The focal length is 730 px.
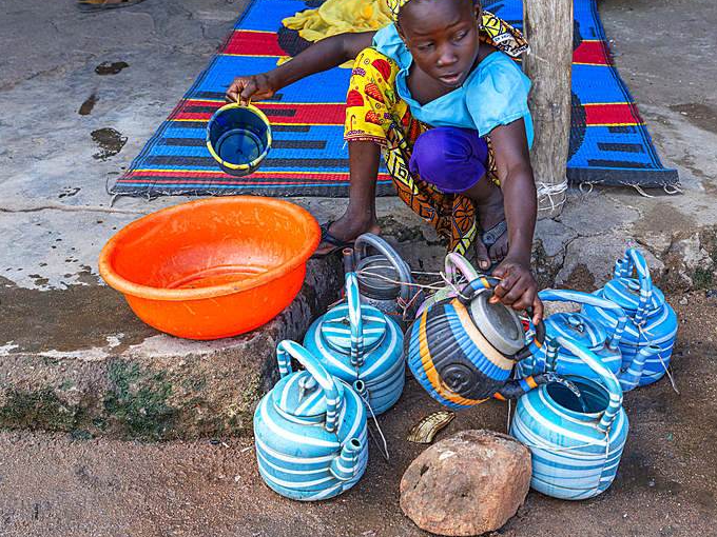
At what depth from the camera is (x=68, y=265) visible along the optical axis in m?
2.13

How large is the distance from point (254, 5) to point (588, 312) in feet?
10.7

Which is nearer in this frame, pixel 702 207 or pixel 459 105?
pixel 459 105

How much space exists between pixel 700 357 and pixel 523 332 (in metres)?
0.82

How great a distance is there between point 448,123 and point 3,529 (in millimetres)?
1423

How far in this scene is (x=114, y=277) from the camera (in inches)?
64.1

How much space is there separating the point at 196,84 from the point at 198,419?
6.44 feet

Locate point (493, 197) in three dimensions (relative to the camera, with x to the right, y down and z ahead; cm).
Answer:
(39, -20, 207)

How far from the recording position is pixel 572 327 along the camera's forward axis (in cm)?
173

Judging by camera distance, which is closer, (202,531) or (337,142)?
(202,531)

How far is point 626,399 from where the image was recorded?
1925 mm

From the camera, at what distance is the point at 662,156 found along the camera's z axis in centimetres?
264

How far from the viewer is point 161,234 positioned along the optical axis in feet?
6.46

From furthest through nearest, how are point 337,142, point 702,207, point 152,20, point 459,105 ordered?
1. point 152,20
2. point 337,142
3. point 702,207
4. point 459,105

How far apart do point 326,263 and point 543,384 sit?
78 cm

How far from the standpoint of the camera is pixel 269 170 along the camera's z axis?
105 inches

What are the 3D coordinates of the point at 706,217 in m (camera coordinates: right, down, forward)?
(1.10, -0.16, 2.26)

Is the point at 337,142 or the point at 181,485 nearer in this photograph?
the point at 181,485

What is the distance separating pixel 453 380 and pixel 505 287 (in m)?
0.23

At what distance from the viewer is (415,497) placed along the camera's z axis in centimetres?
156

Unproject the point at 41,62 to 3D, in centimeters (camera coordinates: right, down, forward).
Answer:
(-160, -104, 372)

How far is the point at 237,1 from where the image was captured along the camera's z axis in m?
4.42

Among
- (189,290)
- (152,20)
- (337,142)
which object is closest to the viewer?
(189,290)
